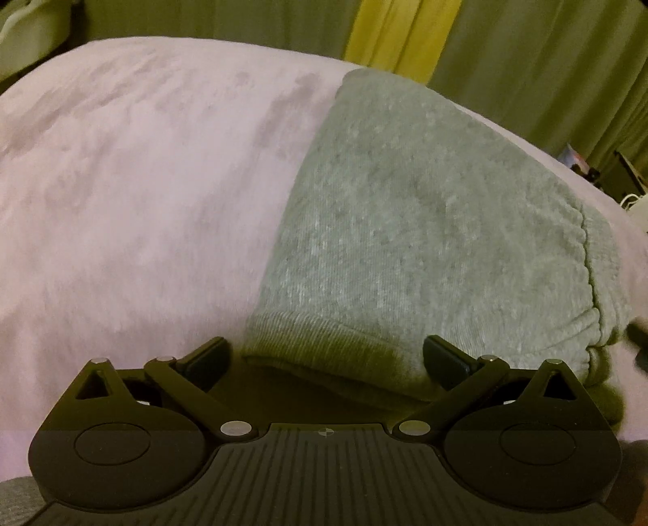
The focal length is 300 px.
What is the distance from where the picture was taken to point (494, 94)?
881mm

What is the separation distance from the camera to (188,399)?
0.236 ft

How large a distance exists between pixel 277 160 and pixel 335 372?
0.536 feet

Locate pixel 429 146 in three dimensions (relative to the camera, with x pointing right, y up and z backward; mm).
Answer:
(74, 87, -193)

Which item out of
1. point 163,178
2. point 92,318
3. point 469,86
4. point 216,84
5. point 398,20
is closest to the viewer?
point 92,318

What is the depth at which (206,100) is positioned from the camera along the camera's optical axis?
0.25 m

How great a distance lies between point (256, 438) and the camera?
0.06m

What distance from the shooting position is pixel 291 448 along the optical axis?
0.06 meters

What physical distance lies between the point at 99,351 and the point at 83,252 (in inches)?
2.79

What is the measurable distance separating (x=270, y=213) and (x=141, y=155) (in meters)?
0.12

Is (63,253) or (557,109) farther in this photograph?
(557,109)

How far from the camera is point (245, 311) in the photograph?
6.49 inches

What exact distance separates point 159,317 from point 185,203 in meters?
0.08

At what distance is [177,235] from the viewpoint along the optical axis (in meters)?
0.18

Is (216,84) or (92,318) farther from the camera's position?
(216,84)

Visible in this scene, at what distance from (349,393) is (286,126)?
219 mm

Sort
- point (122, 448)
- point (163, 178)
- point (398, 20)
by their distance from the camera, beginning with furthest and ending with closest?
point (398, 20) > point (163, 178) > point (122, 448)

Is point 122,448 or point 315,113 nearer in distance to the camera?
point 122,448

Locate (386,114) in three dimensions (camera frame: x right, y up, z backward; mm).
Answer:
(47, 117, -204)

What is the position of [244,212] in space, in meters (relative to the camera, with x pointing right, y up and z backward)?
(-0.053, 0.038, -0.195)

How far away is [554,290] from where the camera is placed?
19.5 cm

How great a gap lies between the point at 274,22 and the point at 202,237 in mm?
1045

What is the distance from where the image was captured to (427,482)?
4.5 centimetres
